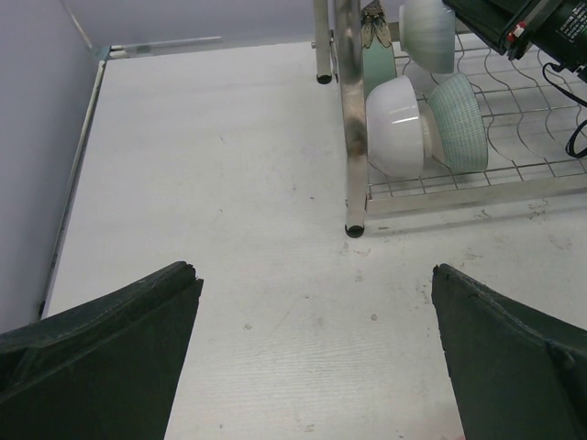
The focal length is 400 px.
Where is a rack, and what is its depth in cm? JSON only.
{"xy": [532, 118], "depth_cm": 55.4}
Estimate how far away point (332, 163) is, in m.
0.53
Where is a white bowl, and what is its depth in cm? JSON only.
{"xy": [394, 128], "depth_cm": 39.3}
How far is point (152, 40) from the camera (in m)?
0.66
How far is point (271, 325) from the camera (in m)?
0.43
